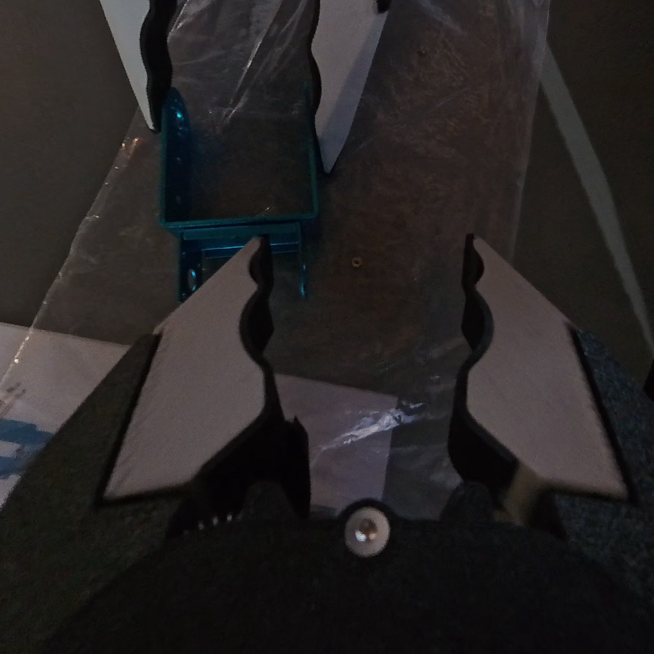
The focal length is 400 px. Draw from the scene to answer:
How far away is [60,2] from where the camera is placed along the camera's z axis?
183 mm

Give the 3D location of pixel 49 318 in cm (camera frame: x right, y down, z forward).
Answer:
(-10.4, -0.6, 16.8)

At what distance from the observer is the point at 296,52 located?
0.578 feet

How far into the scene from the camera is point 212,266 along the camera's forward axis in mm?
166

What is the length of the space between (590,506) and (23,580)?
0.076 m

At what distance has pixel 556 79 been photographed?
0.556 ft

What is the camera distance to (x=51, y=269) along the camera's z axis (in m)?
0.170

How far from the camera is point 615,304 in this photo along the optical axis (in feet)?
0.517

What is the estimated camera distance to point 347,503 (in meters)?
0.155

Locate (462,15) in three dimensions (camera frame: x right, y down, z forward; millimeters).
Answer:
(69, -160, 175)

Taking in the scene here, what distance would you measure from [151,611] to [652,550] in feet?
0.206

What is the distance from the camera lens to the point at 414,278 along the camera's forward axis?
16.3 cm

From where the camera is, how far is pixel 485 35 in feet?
0.569

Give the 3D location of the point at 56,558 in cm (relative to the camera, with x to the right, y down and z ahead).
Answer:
(-3.4, 2.9, 6.2)

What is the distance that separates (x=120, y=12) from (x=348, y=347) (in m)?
0.140
